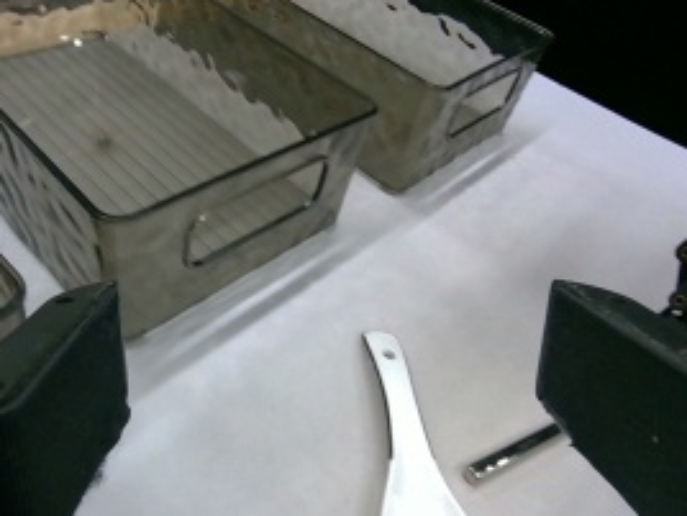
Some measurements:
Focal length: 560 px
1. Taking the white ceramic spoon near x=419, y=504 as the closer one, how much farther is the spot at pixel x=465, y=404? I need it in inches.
1.7 inches
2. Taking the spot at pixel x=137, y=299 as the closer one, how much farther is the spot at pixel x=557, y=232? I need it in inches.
6.2 inches
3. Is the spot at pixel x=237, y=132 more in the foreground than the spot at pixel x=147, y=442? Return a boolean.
false
